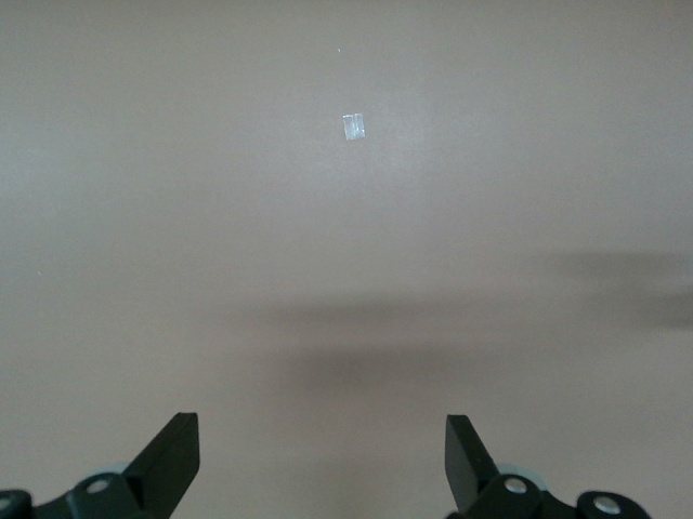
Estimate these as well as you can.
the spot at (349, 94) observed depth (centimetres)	52.0
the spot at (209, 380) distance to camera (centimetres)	58.3
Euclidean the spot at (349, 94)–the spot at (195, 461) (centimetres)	46.9
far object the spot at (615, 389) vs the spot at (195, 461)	spot at (615, 389)
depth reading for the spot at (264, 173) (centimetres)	54.0
